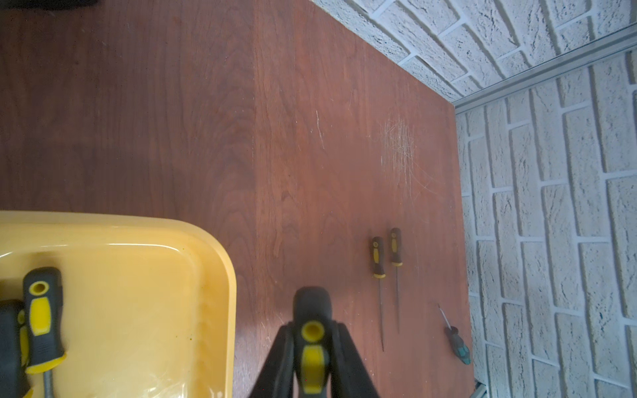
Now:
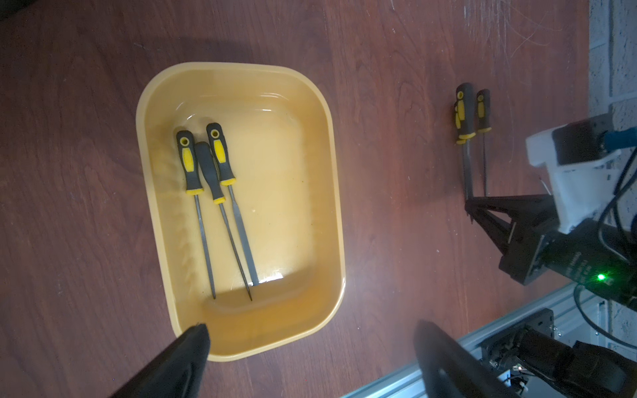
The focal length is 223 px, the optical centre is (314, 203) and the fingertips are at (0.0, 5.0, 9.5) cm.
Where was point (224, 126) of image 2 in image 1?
[70, 267]
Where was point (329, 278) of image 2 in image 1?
out of view
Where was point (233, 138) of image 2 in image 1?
[87, 282]
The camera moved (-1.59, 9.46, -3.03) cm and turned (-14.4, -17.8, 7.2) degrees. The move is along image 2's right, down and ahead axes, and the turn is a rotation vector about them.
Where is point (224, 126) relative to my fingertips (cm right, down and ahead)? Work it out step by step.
In image 1: (70, 267)
Lens distortion: small, but non-square pixels can throw off triangulation
Depth by eye: about 25.0 cm
Right of the camera: about -10.1 cm
Down from the camera: about -8.1 cm
From the fingertips = (right, down, depth) - fingertips = (-10.1, -8.1, 25.0) - (0.0, 5.0, 9.5) = (-10.1, -13.1, 15.5) cm
If I closed now, would that point be between the fingertips? no
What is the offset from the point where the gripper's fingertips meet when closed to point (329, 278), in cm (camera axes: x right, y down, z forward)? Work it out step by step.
In image 1: out of view, so can't triangulate
Depth by eye: about 25.9 cm
Right of the camera: about 1.8 cm
Down from the camera: about 8.2 cm
From the fingertips = (right, down, depth) - fingertips = (1.8, 8.2, 25.9) - (0.0, 5.0, 9.5) = (1.8, 3.2, 16.4) cm
If I closed now, would that point be between the fingertips? no
